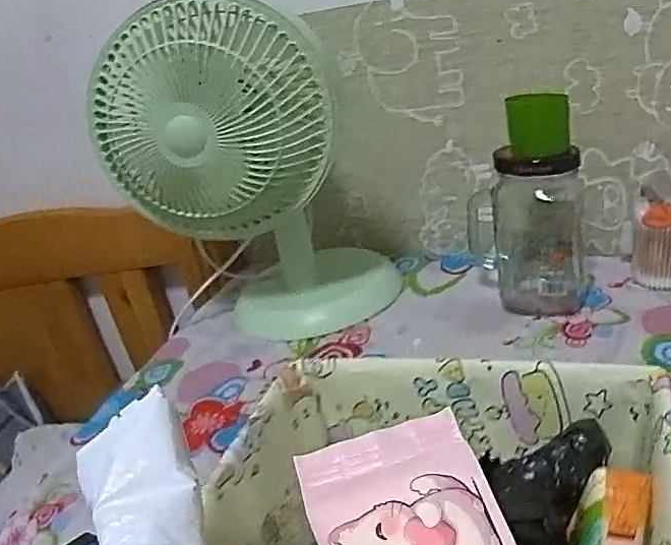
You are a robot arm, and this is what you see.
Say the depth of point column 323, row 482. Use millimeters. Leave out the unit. 133
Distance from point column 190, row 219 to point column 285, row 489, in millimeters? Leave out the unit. 283
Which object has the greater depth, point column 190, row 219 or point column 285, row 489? point column 190, row 219
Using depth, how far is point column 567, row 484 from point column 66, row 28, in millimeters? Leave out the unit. 798
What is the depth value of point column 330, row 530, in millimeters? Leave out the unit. 123
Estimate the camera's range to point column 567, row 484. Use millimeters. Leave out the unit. 237
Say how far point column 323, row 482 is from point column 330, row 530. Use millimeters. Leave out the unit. 13
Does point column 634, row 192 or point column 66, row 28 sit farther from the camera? point column 66, row 28
